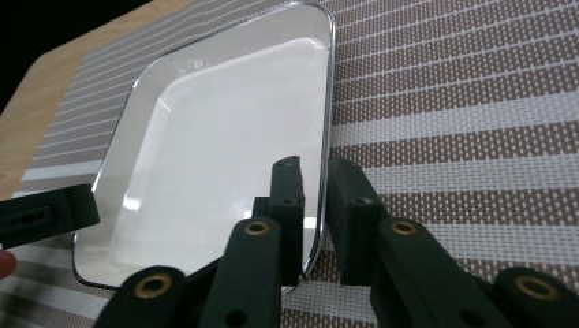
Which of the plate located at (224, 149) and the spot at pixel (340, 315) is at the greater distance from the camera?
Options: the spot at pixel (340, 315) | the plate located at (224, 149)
the plate located at (224, 149)
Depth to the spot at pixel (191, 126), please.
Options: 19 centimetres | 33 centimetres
19 centimetres
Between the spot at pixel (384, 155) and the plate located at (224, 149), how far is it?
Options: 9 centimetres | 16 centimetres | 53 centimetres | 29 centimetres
9 centimetres
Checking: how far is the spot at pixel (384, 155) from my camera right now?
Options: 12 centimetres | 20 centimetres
12 centimetres
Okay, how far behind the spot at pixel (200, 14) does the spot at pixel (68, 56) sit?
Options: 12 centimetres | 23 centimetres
12 centimetres
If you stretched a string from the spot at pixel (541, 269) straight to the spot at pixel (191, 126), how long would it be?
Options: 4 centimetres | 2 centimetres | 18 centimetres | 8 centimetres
18 centimetres
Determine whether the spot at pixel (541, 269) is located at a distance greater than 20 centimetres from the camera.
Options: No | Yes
No
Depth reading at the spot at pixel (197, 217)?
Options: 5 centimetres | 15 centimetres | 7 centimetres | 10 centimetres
15 centimetres
